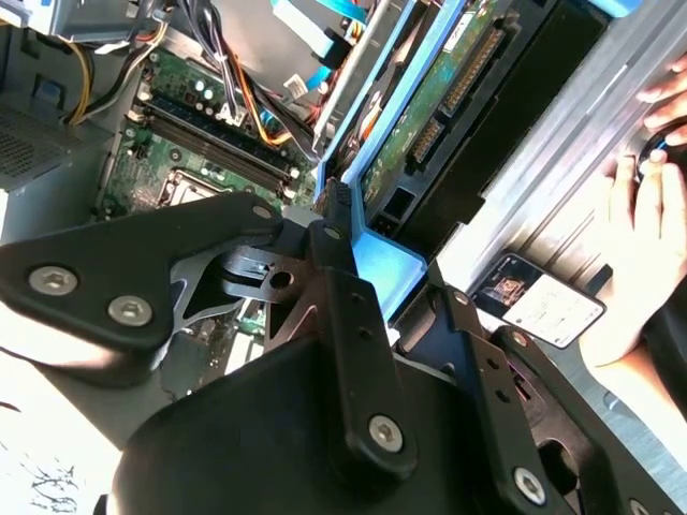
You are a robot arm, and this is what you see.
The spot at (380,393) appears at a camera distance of 6.9 centimetres.
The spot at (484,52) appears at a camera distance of 10.8 centimetres.
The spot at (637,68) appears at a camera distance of 38.3 centimetres.
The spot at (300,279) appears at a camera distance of 11.0 centimetres.
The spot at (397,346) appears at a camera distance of 12.7 centimetres.
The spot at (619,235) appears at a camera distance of 44.1 centimetres.
